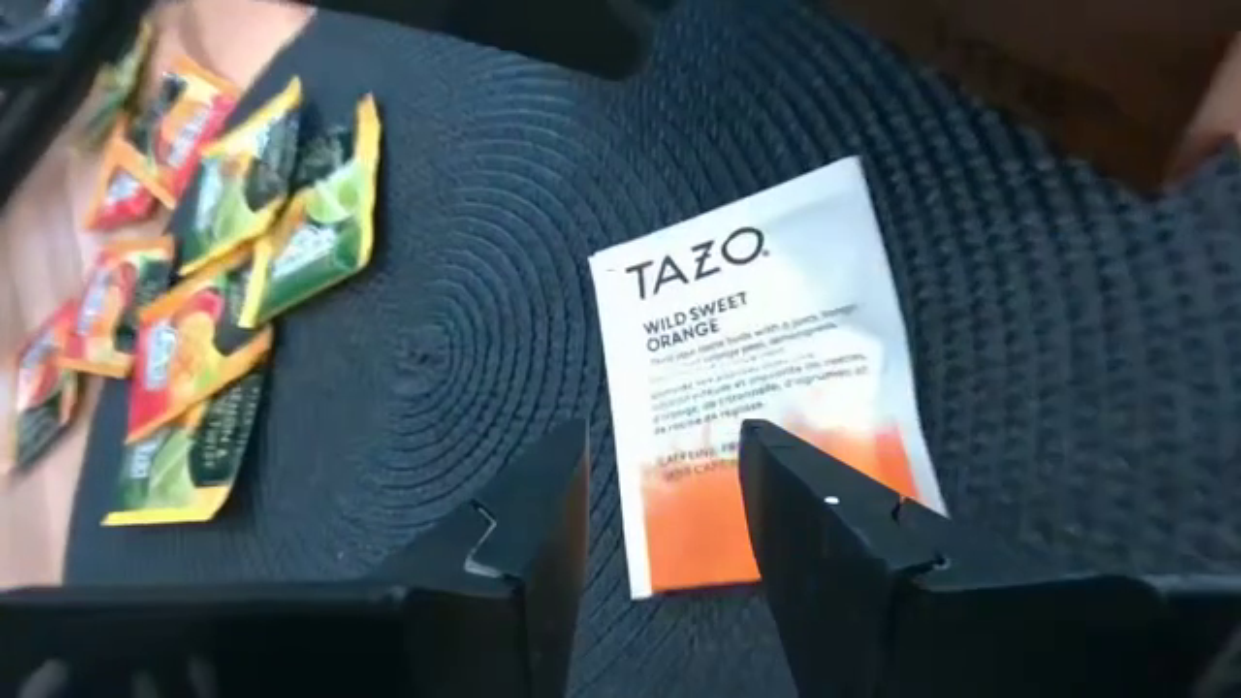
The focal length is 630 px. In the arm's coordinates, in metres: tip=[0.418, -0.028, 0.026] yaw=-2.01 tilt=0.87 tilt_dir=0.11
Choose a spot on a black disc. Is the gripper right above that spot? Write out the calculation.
Black disc: pixel (446, 388)
Spot straight below the gripper: (735, 477)
Offset right in the image ~ -0.082 m
Offset up in the image ~ 0.030 m
Image right, in the arm's axes = (cos(yaw), sin(yaw)) = (cos(-2.01), sin(-2.01)) = (-0.425, -0.905)
Image up, in the arm's axes = (-sin(yaw), cos(yaw)) = (0.905, -0.425)
Move = offset right * image right + offset up * image up = -0.082 * (-0.425, -0.905) + 0.030 * (0.905, -0.425) = (0.062, 0.061) m
New position = tip + move = (0.418, -0.028) + (0.062, 0.061) = (0.480, 0.033) m
Length of the move = sqrt(0.062**2 + 0.061**2) = 0.087 m
Lined up (within 0.02 m)? 0.087 >= 0.02, so no
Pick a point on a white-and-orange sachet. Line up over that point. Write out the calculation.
White-and-orange sachet: pixel (763, 396)
Spot straight below the gripper: (735, 477)
Offset right in the image ~ 0.008 m
Offset up in the image ~ 0.017 m
Image right, in the arm's axes = (cos(yaw), sin(yaw)) = (cos(-2.01), sin(-2.01)) = (-0.425, -0.905)
Image up, in the arm's axes = (-sin(yaw), cos(yaw)) = (0.905, -0.425)
Move = offset right * image right + offset up * image up = 0.008 * (-0.425, -0.905) + 0.017 * (0.905, -0.425) = (0.012, -0.014) m
New position = tip + move = (0.418, -0.028) + (0.012, -0.014) = (0.430, -0.042) m
Length of the move = sqrt(0.012**2 + (-0.014)**2) = 0.018 m
Lined up to begin with (within 0.02 m)? 0.018 < 0.02, so yes
